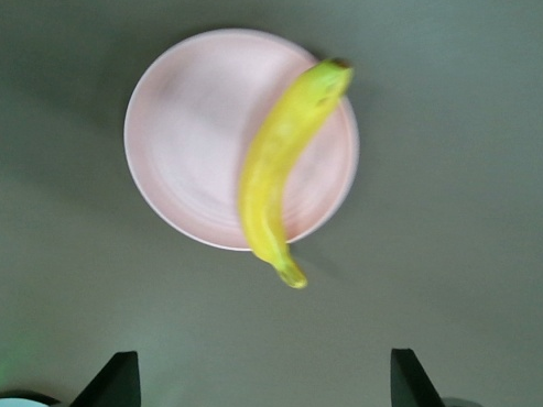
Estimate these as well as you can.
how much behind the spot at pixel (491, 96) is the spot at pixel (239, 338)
14.0 centimeters
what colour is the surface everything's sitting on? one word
grey
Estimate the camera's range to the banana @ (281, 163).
34.2 centimeters
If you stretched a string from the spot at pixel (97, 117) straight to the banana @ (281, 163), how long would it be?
17.3 centimeters
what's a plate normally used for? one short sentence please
it's used for holding and serving food.
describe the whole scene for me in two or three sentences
a yellow banana lies across the right side of a round pale pink plate, with its lower end sticking out past the rim. the plate is on a plain grey surface. two dark gripper fingers show at the bottom edge, and part of a pale rounded object is peeking in at the bottom left corner.
